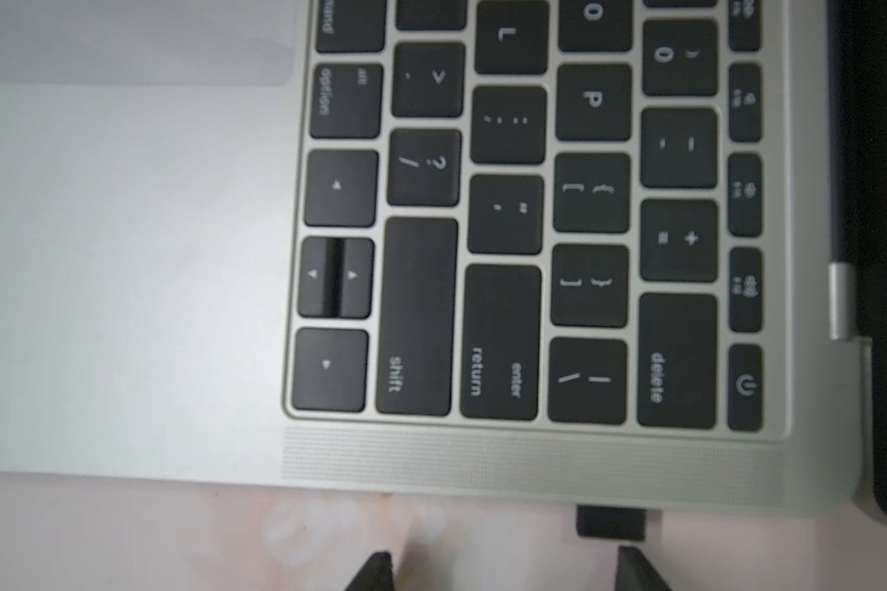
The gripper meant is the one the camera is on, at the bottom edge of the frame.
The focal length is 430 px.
Input: how far ahead of the gripper tips is the laptop @ (88,284) along its axis
Use centimetres. Digits only.
Output: 3.0
Input: What's the image-vertical offset of the laptop @ (88,284) from the gripper's line in the wrist camera, in centimetres? Digits only. Count down as positive.
Output: -5.1
Input: left or right to line up w/ the laptop @ (88,284)?
Output: left
